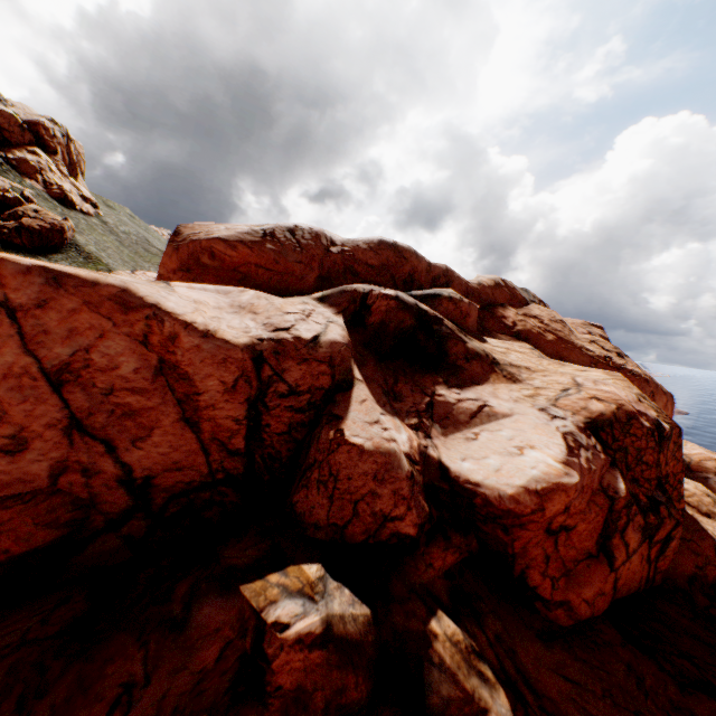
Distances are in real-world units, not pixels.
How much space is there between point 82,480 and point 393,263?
836 inches

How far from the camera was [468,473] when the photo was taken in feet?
46.2

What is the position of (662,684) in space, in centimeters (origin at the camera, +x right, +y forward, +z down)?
(1004, 1179, 1074)

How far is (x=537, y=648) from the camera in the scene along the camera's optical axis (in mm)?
12219

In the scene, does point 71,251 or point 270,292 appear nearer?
point 270,292

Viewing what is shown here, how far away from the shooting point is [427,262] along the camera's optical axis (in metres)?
27.6

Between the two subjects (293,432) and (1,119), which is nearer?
(293,432)

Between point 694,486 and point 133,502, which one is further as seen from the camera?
point 694,486

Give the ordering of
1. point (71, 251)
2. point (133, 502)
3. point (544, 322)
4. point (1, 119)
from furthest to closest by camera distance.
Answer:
point (1, 119), point (71, 251), point (544, 322), point (133, 502)

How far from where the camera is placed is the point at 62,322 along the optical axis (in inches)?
513

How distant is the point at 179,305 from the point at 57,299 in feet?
13.1

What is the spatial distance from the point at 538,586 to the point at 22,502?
18.4 m

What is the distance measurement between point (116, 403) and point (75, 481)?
10.0 feet

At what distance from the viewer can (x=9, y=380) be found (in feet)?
39.1

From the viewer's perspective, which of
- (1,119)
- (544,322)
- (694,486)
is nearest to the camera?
(694,486)

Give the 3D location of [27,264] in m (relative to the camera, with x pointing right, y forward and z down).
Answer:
(-11.71, 12.68, -3.31)

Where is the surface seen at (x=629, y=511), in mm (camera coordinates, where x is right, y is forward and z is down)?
(11190, 14766, 6345)

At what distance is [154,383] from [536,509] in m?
14.9

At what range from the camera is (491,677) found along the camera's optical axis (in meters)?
10.5

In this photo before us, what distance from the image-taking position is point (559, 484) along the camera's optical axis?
12938mm

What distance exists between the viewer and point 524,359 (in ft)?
76.5

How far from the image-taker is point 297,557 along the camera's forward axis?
11734mm

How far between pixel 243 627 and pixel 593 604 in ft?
42.9
